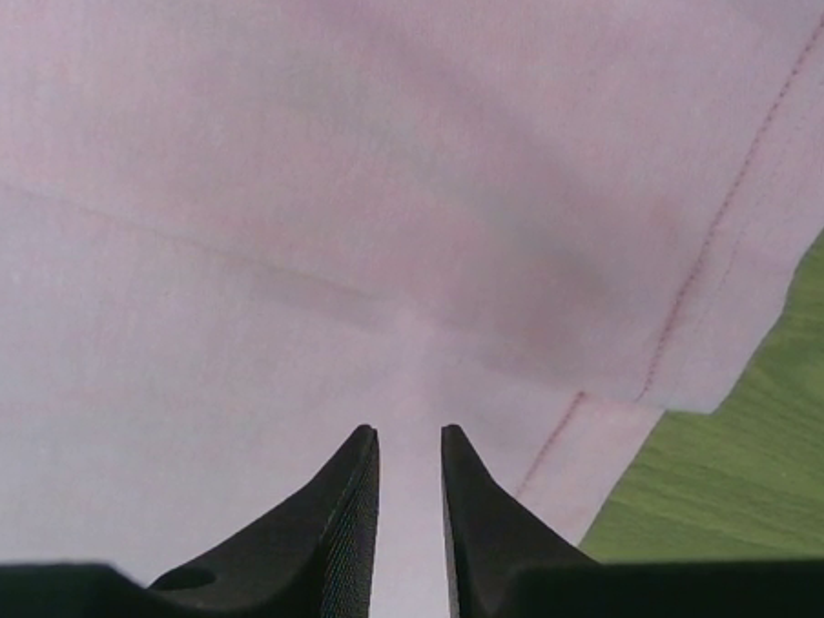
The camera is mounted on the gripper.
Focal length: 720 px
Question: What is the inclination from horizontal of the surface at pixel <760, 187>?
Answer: 0°

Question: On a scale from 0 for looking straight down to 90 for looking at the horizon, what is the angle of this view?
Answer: 28°

